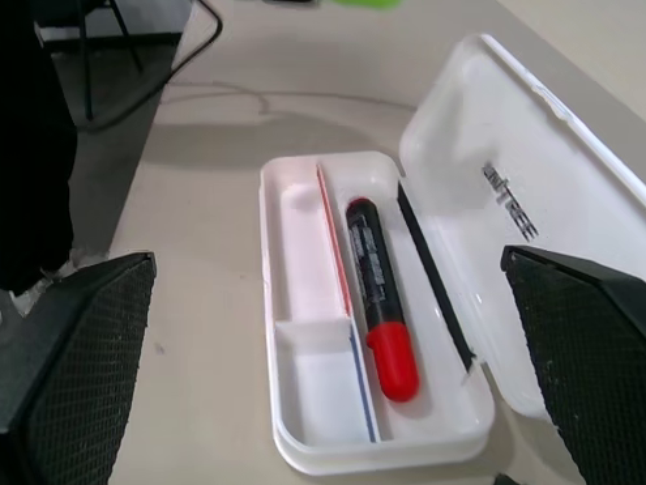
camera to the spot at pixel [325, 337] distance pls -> Roughly 9.4 inches
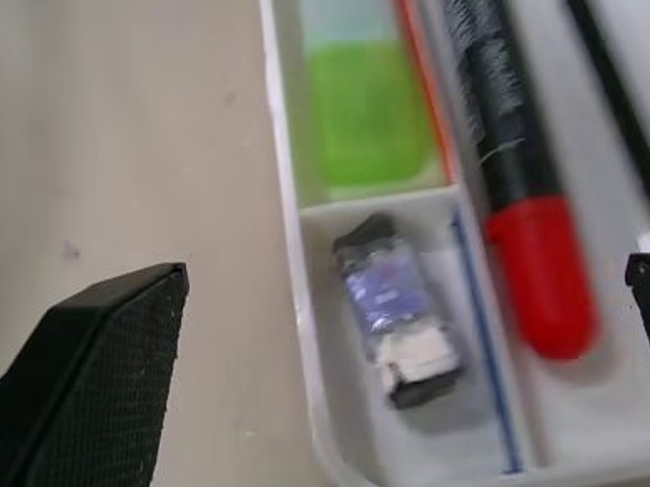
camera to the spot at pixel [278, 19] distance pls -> Roughly 6.8 inches
